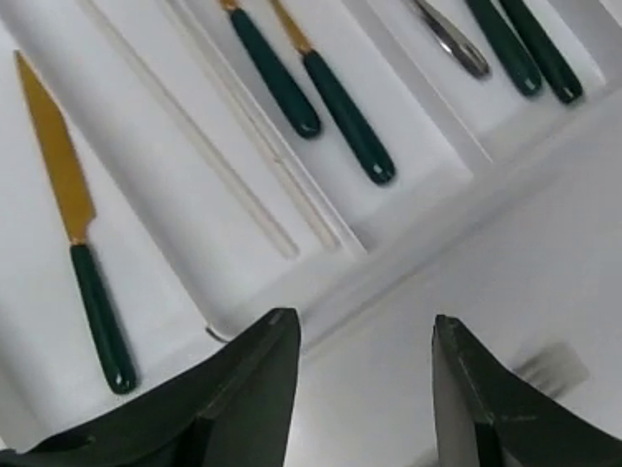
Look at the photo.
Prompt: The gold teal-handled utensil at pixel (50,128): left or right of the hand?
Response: left

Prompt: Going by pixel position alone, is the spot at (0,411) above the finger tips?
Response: no

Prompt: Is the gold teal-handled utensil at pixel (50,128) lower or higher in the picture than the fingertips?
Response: higher

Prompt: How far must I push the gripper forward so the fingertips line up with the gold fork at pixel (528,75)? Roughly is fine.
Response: 23 centimetres

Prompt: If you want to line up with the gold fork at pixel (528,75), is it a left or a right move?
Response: right

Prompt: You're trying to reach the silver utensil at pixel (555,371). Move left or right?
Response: right

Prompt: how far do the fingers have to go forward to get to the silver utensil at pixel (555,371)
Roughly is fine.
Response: 10 centimetres

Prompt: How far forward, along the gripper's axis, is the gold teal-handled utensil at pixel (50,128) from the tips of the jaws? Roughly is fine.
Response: 19 centimetres

